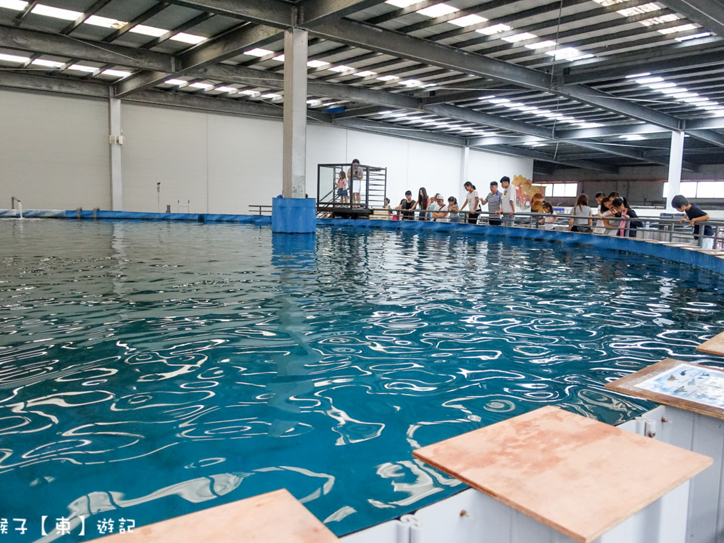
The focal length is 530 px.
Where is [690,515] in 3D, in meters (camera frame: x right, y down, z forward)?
(1.08, 0.80, 1.74)

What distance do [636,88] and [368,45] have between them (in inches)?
373

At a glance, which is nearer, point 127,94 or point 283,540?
point 283,540

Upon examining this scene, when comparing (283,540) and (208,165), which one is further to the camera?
(208,165)

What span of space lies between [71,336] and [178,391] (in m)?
1.40

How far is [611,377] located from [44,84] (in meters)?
22.0

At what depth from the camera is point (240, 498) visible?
185 cm

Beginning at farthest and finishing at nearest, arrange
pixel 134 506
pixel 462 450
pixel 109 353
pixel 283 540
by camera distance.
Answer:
pixel 109 353
pixel 134 506
pixel 462 450
pixel 283 540

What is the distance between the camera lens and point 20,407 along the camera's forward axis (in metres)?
2.53

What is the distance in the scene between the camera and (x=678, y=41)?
12908mm

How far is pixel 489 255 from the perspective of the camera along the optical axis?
10.2 m

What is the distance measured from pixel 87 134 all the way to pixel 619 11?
734 inches

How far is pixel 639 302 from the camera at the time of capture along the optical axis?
571 cm

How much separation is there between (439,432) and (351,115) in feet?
78.4

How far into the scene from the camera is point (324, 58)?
1638 centimetres

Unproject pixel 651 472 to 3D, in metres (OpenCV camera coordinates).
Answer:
(0.72, 0.50, 1.32)

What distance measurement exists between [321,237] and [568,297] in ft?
29.8

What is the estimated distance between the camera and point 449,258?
30.6 feet

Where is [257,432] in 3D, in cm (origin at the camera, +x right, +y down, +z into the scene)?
(-45, 70, 233)

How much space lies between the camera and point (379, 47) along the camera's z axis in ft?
44.6

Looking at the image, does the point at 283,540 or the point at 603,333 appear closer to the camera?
the point at 283,540

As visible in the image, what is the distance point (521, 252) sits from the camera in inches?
446

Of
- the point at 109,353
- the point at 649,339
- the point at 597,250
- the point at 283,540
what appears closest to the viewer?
the point at 283,540
